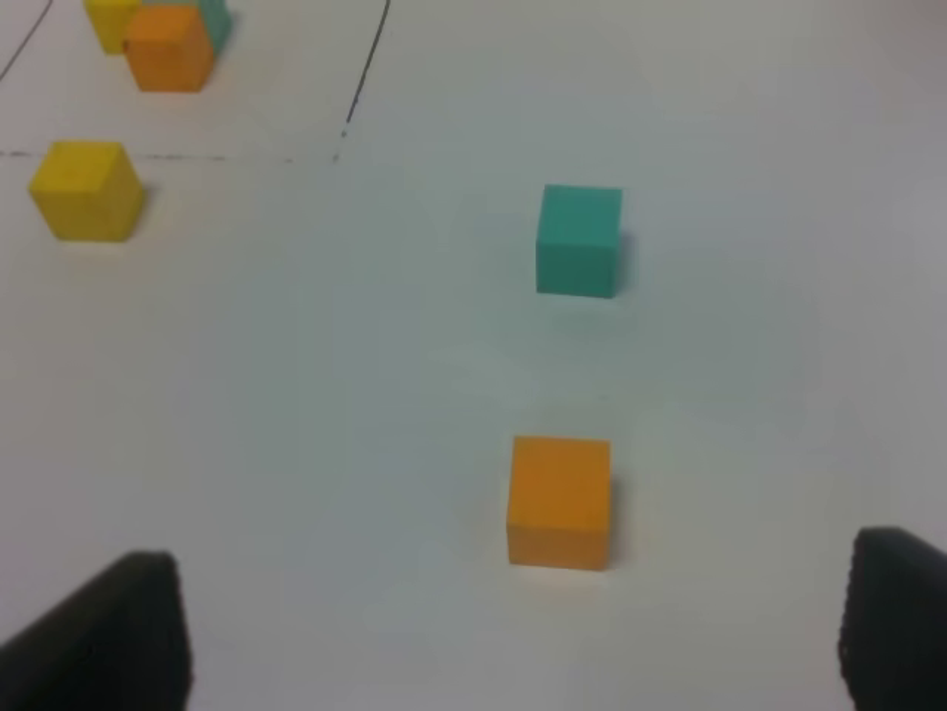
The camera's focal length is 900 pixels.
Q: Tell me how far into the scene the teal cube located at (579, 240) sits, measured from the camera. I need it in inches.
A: 17.4 inches or so.
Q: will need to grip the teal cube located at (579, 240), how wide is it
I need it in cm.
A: 4.0 centimetres or so.
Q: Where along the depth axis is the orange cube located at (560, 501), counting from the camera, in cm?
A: About 35.6 centimetres.
